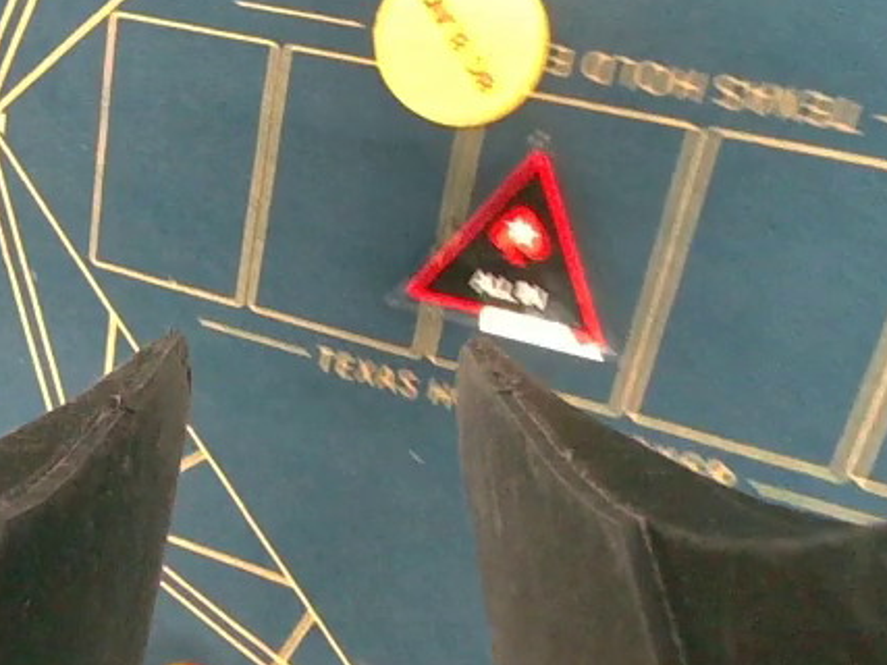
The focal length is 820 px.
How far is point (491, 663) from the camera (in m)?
0.283
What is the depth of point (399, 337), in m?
0.265
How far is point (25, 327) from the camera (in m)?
0.313
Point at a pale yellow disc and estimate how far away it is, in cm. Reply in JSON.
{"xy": [462, 32], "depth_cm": 23.4}
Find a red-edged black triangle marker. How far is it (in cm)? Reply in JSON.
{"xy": [514, 260], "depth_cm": 24.0}
